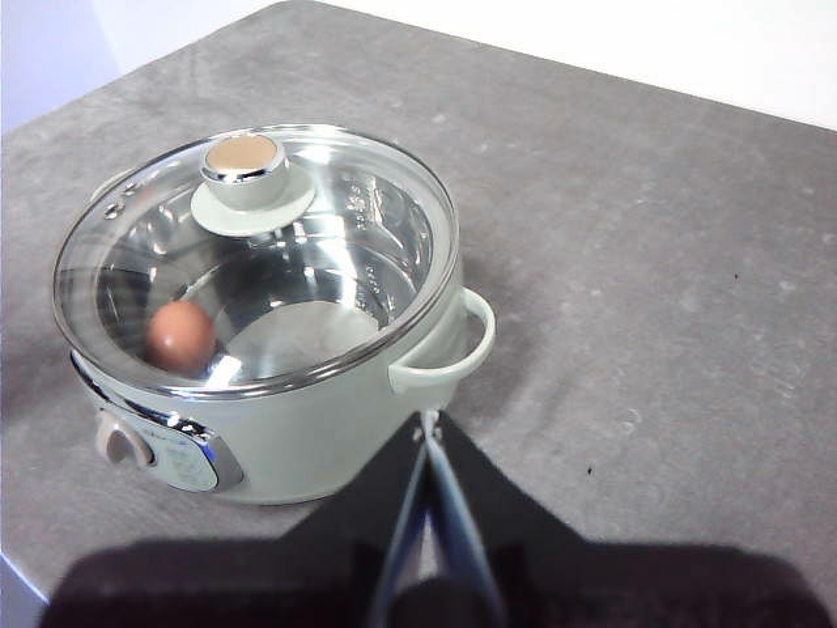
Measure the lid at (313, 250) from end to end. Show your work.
Physical size ≈ 23.3 cm
Endpoints: (54, 298), (455, 224)
Size in pixels = √((455 - 54)² + (298 - 224)²) = 408 px
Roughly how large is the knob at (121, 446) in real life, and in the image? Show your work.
Physical size ≈ 3.5 cm
Endpoints: (98, 422), (142, 467)
Size in pixels = √((142 - 98)² + (467 - 422)²) = 63 px
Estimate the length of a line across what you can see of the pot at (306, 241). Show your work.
Physical size ≈ 21.4 cm
Endpoints: (79, 375), (458, 255)
Size in pixels = √((458 - 79)² + (375 - 255)²) = 398 px
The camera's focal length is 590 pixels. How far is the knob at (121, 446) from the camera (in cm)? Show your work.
Distance from the camera = focal length · physical size / size in pixels = 590 · 3.5 / 63 = 32.8 cm
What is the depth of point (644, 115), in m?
0.689
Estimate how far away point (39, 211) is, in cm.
60.7
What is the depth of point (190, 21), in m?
1.170
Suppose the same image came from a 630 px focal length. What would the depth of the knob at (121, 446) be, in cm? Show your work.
Distance from the camera = focal length · physical size / size in pixels = 630 · 3.5 / 63 = 35.0 cm
